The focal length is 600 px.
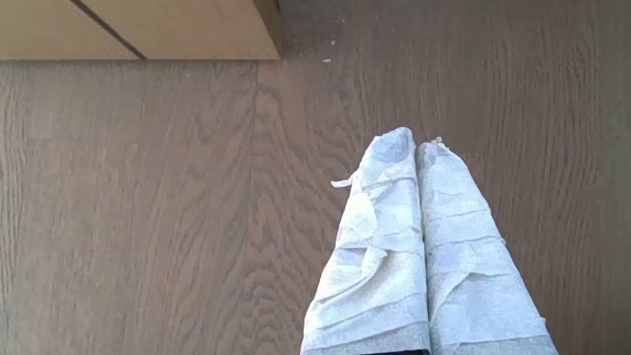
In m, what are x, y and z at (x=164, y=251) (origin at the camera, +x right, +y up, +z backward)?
(-0.166, -0.081, -0.674)

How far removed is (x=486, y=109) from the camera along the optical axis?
676 mm

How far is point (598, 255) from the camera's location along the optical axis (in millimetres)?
643

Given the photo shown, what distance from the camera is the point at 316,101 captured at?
2.268 ft

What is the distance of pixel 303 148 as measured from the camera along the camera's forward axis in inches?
26.92

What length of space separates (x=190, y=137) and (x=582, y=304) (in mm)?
474

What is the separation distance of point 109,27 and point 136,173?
0.17 metres

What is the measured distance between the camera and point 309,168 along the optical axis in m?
0.68

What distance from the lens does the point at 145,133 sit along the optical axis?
69.6cm

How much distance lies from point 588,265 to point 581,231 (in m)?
0.04

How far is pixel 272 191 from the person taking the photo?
0.68m

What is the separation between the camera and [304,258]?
0.66 meters

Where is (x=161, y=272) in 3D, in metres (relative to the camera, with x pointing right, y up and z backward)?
(-0.168, -0.104, -0.670)

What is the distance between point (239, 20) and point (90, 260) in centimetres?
31.5

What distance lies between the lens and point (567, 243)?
0.65m

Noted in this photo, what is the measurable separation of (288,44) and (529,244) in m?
0.36

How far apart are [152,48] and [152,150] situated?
4.53 inches

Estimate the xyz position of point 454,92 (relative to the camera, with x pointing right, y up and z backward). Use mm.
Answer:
(161, 97, -682)
